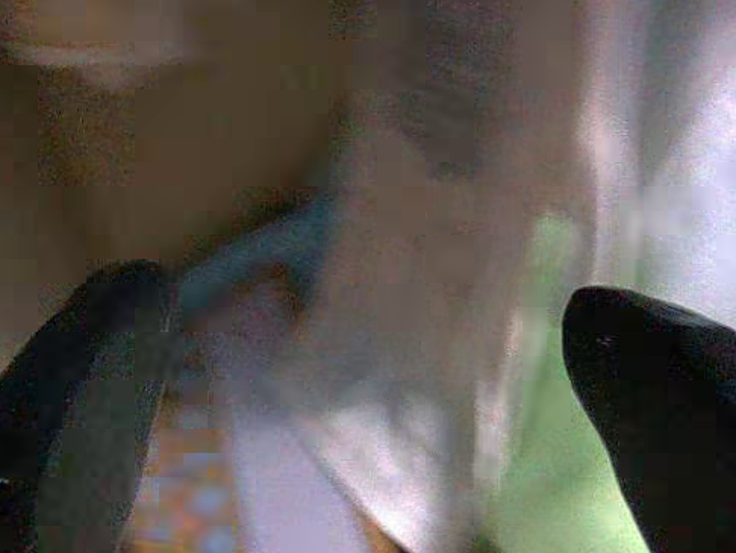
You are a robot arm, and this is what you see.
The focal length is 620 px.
Work out how far point column 618, row 349 is from the camera's viewpoint. Tell me briefly.
Close to 0.09 m.

I'm trying to tell which is farther from the camera, point column 400, row 514 or point column 653, row 431. Tell me briefly.
Point column 400, row 514, I'd say.

Report the depth difference of point column 426, row 515 with respect to point column 47, row 503. Tell me briefly.
by 0.34 m

How far is point column 49, row 387 from me, looking through this camera? Tell me briefly.
Somewhere near 0.06 m.

Point column 64, row 421 — depth? Tell me briefly.
0.06 m from the camera.

